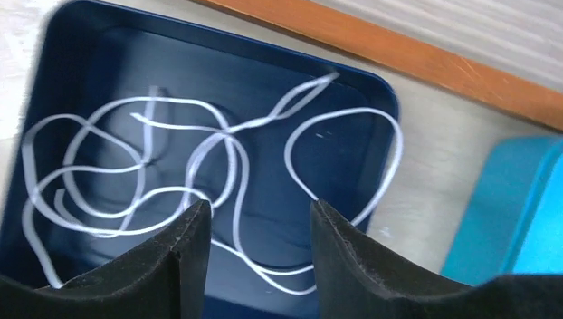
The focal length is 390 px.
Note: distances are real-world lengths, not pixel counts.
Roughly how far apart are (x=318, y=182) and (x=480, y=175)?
0.105 meters

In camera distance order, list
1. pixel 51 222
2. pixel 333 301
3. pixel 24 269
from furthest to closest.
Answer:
pixel 51 222
pixel 24 269
pixel 333 301

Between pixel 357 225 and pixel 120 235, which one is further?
pixel 120 235

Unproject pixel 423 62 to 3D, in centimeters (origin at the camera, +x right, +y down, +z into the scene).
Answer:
(8.1, -5.5, 23.0)

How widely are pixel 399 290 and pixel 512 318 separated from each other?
0.108 ft

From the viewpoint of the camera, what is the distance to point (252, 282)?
0.839 ft

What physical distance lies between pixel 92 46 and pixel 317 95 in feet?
0.470

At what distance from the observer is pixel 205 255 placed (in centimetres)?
12.9

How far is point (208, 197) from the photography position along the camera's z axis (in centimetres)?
25.2

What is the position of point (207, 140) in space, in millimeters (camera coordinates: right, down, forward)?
(-47, -12, 249)

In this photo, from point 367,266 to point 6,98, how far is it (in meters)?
0.264

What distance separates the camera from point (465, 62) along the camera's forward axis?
0.762 feet

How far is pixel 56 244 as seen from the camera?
0.819 ft

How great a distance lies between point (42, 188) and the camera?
0.741 feet

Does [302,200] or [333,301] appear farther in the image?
[302,200]

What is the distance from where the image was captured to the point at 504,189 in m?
0.229

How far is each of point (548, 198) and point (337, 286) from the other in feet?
0.744

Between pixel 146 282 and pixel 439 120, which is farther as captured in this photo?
pixel 439 120

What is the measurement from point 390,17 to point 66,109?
208mm

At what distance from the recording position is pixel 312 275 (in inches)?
10.10

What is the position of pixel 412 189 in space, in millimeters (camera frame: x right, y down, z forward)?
(84, 20, 258)

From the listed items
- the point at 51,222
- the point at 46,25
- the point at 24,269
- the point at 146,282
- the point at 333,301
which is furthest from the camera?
the point at 51,222

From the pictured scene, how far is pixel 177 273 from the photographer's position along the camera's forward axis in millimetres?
90
